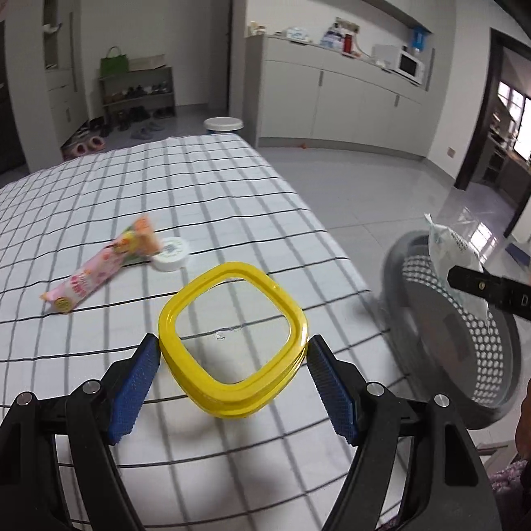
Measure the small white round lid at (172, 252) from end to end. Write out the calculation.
Actual span ≈ 4.1 cm
Edges: (160, 271), (182, 238)
Span in pixels = √((182 − 160)² + (271 − 238)²) = 40 px
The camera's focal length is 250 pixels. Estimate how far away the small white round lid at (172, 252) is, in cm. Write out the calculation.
Depth = focal length × actual span ÷ span in pixels = 250 × 4.1 ÷ 40 = 25.6 cm
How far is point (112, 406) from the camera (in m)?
0.06
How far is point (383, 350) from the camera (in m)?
0.18
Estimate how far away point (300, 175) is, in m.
1.35
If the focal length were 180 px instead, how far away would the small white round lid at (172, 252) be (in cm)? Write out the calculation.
Depth = focal length × actual span ÷ span in pixels = 180 × 4.1 ÷ 40 = 18.4 cm
